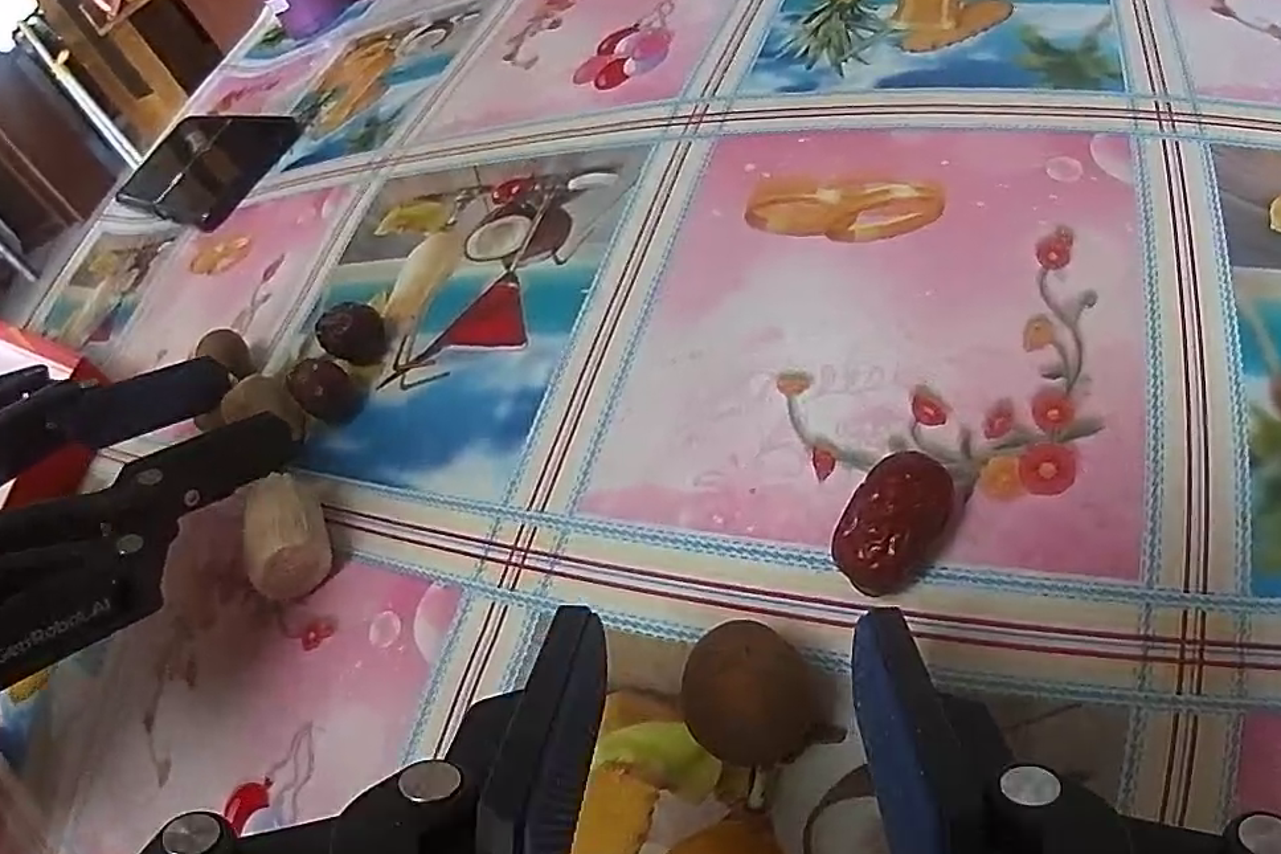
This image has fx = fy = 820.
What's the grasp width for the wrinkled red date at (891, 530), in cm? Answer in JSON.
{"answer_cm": 1.8}
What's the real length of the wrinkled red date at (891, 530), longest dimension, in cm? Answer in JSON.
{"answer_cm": 2.8}
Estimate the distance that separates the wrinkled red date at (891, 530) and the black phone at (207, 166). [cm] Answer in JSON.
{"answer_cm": 42.2}
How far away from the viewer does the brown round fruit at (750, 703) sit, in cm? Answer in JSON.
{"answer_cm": 13.3}
